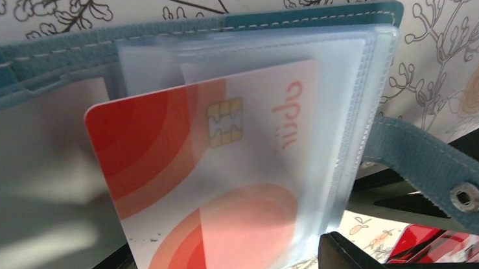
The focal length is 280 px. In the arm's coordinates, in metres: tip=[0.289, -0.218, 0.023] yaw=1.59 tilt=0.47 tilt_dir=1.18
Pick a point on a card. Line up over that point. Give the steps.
Card: pixel (201, 144)
Spot straight below the gripper: (241, 245)
Offset right in the picture ≈ -0.010 m
Offset up in the picture ≈ 0.046 m
Picture right, in the arm's axes = (cos(yaw), sin(yaw)) = (cos(1.59), sin(1.59)) = (-0.019, 1.000)
Picture up, in the arm's axes = (-sin(yaw), cos(yaw)) = (-1.000, -0.019)
Move = offset right × picture right + offset up × picture up = -0.010 × (-0.019, 1.000) + 0.046 × (-1.000, -0.019) = (-0.046, -0.011) m
New position = tip + move = (0.289, -0.218) + (-0.046, -0.011) = (0.243, -0.229) m
Distance to move = √((-0.046)² + (-0.011)²) = 0.047 m
Lined up before moving (within 0.02 m)? 0.047 ≥ 0.02, so no
